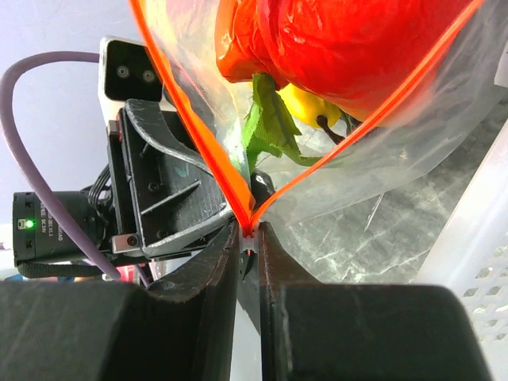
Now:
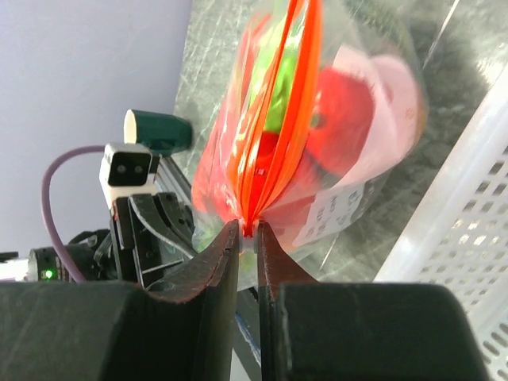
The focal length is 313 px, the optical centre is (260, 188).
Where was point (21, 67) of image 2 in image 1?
[39, 37]
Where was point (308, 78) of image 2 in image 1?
out of view
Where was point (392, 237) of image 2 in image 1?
[468, 172]
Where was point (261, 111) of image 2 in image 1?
out of view
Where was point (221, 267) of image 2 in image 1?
on the gripper
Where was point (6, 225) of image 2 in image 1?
hidden
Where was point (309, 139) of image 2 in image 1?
out of view
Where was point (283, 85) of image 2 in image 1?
out of view
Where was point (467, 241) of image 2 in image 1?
out of view
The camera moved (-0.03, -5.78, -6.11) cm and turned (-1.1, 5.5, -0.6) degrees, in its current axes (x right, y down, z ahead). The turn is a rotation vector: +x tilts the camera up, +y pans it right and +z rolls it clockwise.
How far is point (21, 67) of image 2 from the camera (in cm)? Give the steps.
In image 1: (39, 37)
Lens distortion: small
Corrected for the turn = (39, 37) rotated by (1.1, -5.5, 0.6) degrees = (-10, 15)
Disparity in y = 15 − 67 = -52 px
Pixels from centre = 15 − 188 = -173 px
Depth = (focal length × move down − pixels from centre × move ahead) ÷ disparity = (313 × (-5.78) − (-173) × (-6.11)) ÷ (-52) = (-1809.14 − 1057.03) ÷ (-52) = -2866.17 ÷ (-52) = 55.1 cm
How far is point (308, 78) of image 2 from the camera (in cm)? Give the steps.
In image 1: out of view, so can't triangulate
Depth ≈ 13.2 cm
